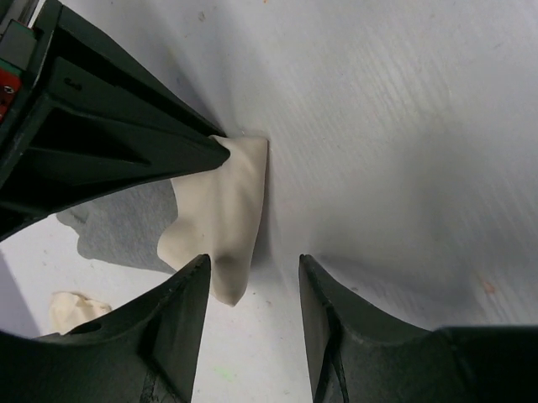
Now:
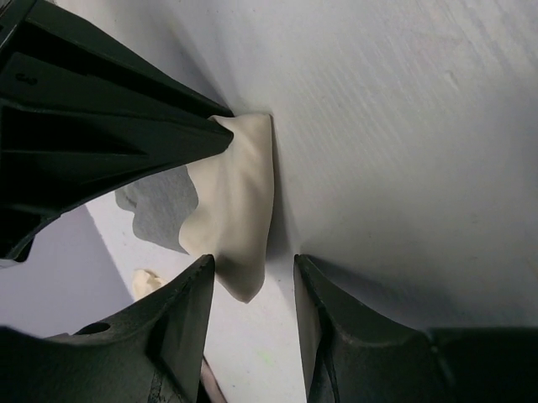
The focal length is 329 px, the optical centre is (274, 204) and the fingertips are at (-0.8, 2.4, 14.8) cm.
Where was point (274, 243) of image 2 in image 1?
[256, 256]
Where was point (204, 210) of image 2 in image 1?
[188, 221]
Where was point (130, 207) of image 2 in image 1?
[75, 223]
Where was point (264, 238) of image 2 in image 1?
[251, 247]
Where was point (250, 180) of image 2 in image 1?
[245, 193]
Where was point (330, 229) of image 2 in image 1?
[317, 244]
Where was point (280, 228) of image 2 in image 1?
[263, 243]
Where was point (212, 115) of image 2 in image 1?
[211, 134]
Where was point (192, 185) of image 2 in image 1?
[172, 198]
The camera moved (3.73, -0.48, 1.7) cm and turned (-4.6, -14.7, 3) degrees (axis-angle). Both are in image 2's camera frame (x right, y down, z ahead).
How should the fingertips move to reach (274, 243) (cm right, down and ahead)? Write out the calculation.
Same point in image 1: (256, 256)
Lens distortion: small
Corrected for the turn = (256, 256) rotated by (4.6, 14.7, -3) degrees = (343, 228)
Parallax in x = 343 − 274 = 69 px
Pixels from centre = 343 − 274 = 69 px
Depth = (focal length × move right − pixels from centre × move ahead) / parallax = (329 × 3.73 − 69 × 1.7) / 69 = (1227.17 − 117.3) / 69 = 1109.87 / 69 = 16.1 cm
Right of the camera = (x − centre x) × depth / focal length = (274 − 274) × 16.1 / 329 = 0.0 cm
Down from the camera = (y − centre y) × depth / focal length = (243 − 204) × 16.1 / 329 = 1.9 cm
From the fingertips = (right, down, depth) − fingertips = (0.0, 1.9, 16.1) − (-0.8, 2.4, 14.8) = (0.8, -0.5, 1.3) cm
Would closing now pinch that exact spot? maybe
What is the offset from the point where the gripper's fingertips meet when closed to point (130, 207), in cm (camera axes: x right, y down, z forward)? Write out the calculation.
Same point in image 1: (75, 223)
Lens distortion: small
Corrected for the turn = (75, 223) rotated by (4.6, 14.7, -3) degrees = (177, 203)
Parallax in x = 177 − 130 = 47 px
Pixels from centre = 177 − 274 = -97 px
Depth = (focal length × move right − pixels from centre × move ahead) / parallax = (329 × 3.73 − (-97) × 1.7) / 47 = (1227.17 − (-164.9)) / 47 = 1392.07 / 47 = 29.6 cm
Right of the camera = (x − centre x) × depth / focal length = (130 − 274) × 29.6 / 329 = -13.0 cm
Down from the camera = (y − centre y) × depth / focal length = (207 − 204) × 29.6 / 329 = 0.3 cm
From the fingertips = (right, down, depth) − fingertips = (-13.0, 0.3, 29.6) − (-0.8, 2.4, 14.8) = (-12.2, -2.1, 14.8) cm
Would closing now pinch that exact spot? no
